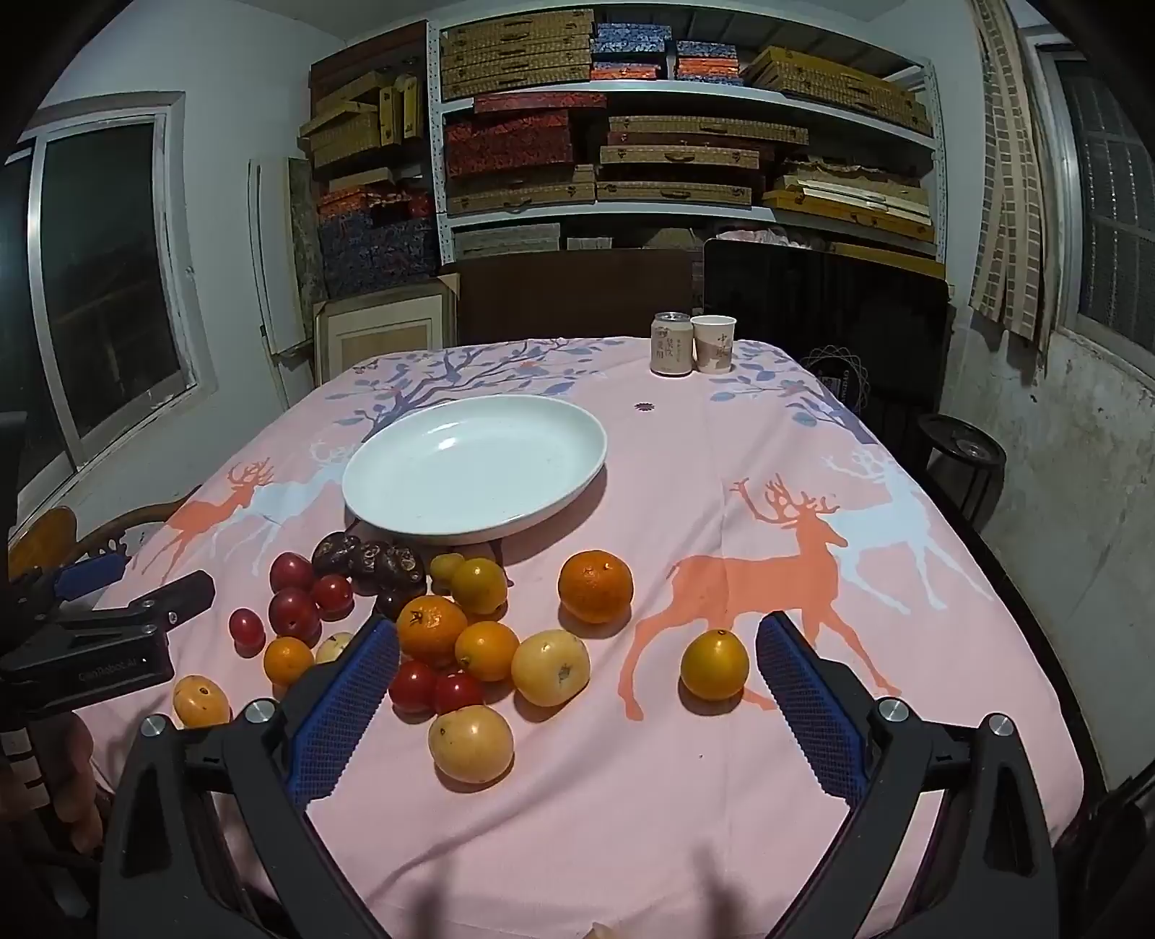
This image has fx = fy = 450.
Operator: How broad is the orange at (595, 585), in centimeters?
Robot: 4.6 cm
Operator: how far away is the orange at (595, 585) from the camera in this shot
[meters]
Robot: 0.264 m
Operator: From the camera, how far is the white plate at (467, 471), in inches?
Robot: 17.2 in
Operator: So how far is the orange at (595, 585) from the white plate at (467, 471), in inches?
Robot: 8.9 in
